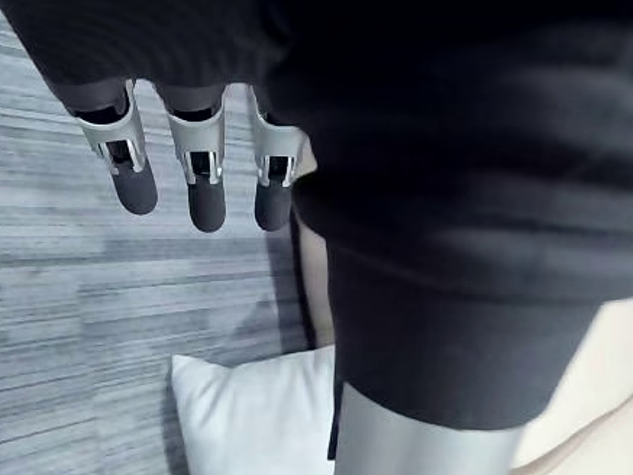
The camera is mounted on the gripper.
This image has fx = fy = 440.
[INFO] deeper of the surface at column 42, row 280 and the surface at column 591, row 251: The surface at column 42, row 280
[INFO] spatial distance the surface at column 591, row 251 to the surface at column 25, row 419: 59.6 cm
[INFO] the surface at column 349, row 348–the surface at column 190, row 132 distance: 10.6 cm
[INFO] distance from the surface at column 21, row 238 to the surface at column 42, row 280: 5.5 cm
